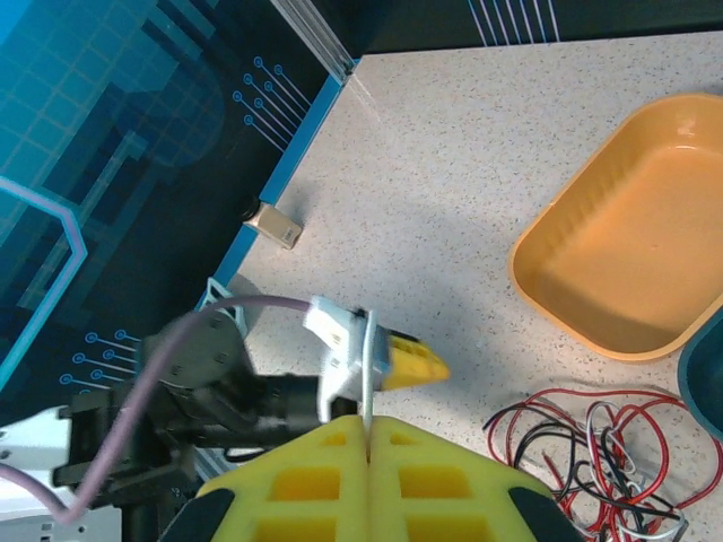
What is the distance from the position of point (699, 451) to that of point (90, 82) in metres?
0.799

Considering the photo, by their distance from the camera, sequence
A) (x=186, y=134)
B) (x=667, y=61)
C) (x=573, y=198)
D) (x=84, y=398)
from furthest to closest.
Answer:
(x=186, y=134)
(x=667, y=61)
(x=573, y=198)
(x=84, y=398)

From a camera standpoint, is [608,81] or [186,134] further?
[186,134]

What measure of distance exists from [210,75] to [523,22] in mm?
481

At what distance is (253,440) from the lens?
1.049ft

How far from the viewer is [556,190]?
0.502m

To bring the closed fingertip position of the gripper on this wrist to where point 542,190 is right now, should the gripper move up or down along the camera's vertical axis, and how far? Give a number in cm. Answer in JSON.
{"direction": "up", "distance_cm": 13.4}

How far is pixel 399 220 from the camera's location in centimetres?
61.2

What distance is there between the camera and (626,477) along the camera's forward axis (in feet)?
1.176

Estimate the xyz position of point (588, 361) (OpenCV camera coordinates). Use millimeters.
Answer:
(212, 81, 414)

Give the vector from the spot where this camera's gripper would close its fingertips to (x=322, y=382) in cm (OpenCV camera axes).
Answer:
(-3.0, 4.0, 21.5)

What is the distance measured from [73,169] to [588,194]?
0.659 metres

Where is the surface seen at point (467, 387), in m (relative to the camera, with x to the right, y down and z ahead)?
(0.110, 0.119, 0.466)

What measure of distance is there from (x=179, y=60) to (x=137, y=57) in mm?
62

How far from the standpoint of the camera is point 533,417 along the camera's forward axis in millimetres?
420

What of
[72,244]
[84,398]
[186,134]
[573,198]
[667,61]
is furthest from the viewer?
[186,134]

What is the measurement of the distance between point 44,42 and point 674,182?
75.2 centimetres

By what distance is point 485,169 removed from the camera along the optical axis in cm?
56.8

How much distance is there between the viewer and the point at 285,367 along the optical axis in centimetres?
61.6

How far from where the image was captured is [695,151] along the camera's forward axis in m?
0.430

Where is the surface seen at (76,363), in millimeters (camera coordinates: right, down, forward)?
(-451, 138, 688)

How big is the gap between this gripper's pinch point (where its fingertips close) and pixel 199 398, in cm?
20.5

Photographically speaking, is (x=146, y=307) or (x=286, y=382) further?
(x=146, y=307)

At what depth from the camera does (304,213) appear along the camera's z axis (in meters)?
0.730

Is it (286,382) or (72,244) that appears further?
(72,244)

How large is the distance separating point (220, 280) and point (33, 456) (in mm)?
526

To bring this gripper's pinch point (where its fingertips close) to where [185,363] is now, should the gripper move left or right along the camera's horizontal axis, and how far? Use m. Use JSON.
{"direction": "left", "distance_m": 0.110}
